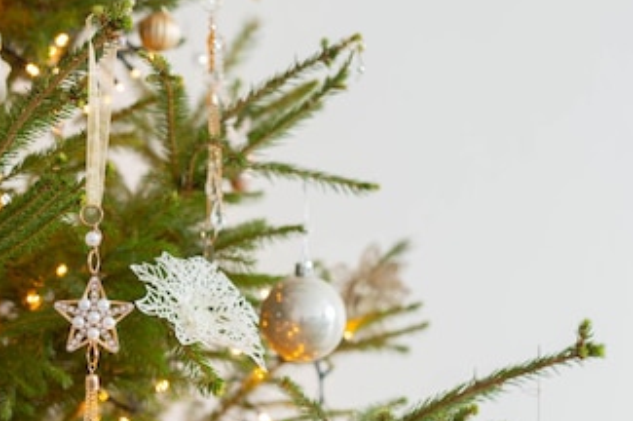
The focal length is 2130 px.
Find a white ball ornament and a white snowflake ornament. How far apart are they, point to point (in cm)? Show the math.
White ball ornament: pixel (302, 316), depth ≈ 161.4 cm
White snowflake ornament: pixel (199, 305), depth ≈ 155.2 cm
Difference in the image plane ≈ 7.8 cm
Depth difference = 161.4 − 155.2 = 6.2 cm
Total distance = √(difference in the image plane² + depth difference²) = √(7.8² + 6.2²) = 10.0 cm
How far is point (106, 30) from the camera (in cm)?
138.5
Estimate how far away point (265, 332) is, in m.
1.627
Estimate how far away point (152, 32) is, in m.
1.802
